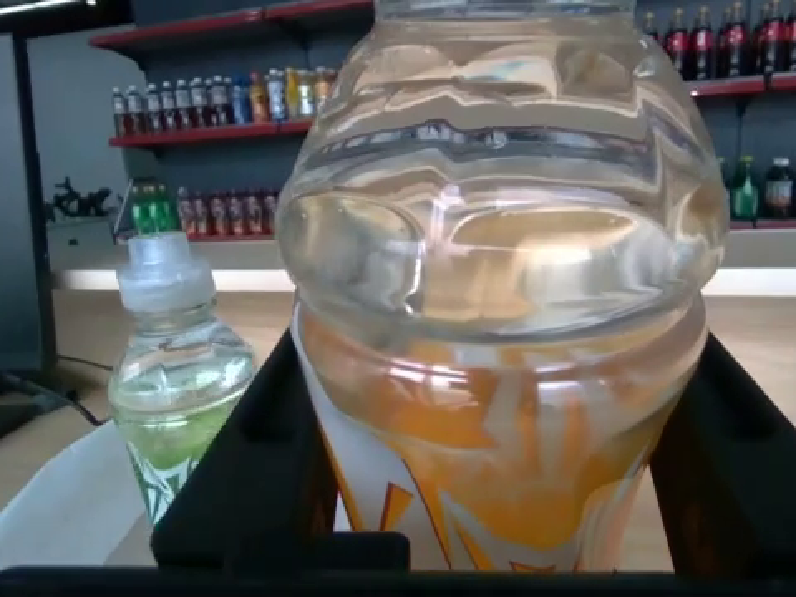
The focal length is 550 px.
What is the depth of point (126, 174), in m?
2.100
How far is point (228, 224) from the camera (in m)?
2.003
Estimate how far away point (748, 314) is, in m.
0.459
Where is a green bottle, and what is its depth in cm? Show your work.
Location: (169, 390)
Endpoints: (108, 389), (245, 341)
Apparent size = sqrt((245 - 108)^2 + (389 - 341)^2) = 145 px
Actual size ≈ 6.5 cm
Distance = focal length * actual size / apparent size = 550 * 6.5 / 145 = 24.7 cm
